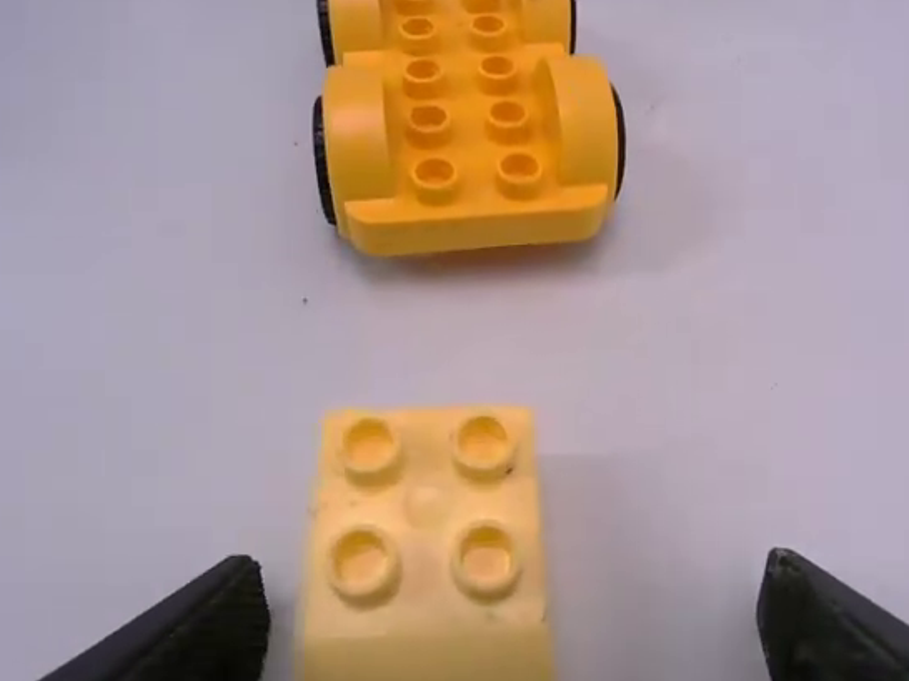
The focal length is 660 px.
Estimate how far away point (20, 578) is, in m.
0.103
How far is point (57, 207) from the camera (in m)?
0.147
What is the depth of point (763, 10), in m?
0.204
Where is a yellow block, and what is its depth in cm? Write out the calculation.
Location: (425, 641)
Endpoints: (305, 575), (543, 575)
Apparent span = 543 - 305 = 238 px
Real span ≈ 3.0 cm
Distance = focal length · real span / apparent span = 660 · 3.0 / 238 = 8.3 cm
